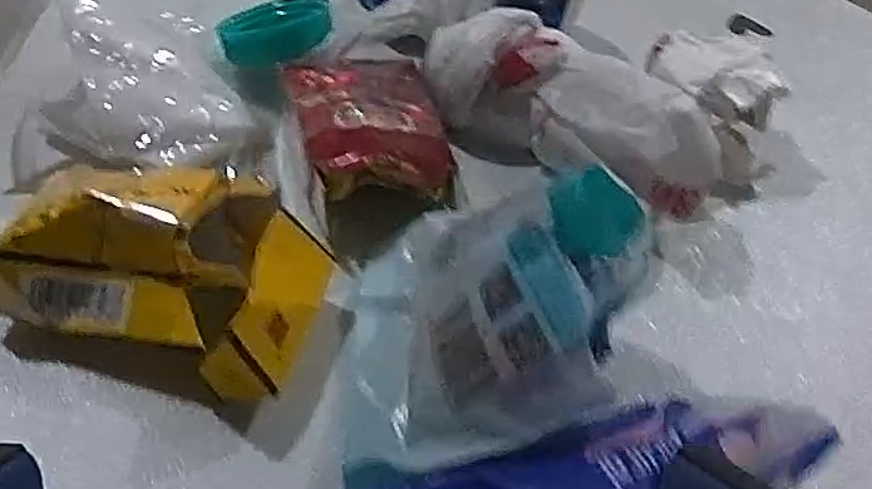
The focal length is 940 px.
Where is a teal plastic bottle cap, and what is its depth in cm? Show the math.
Location: (266, 36)
Opposite edges: (223, 50), (330, 14)
Size in the image = sqrt((330 - 223)^2 + (50 - 14)^2) = 113 px
Physical size ≈ 4.7 cm
Distance = focal length * physical size / size in the image = 940 * 4.7 / 113 = 39.1 cm
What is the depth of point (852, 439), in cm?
27.1
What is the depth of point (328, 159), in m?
0.320
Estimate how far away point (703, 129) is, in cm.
31.0
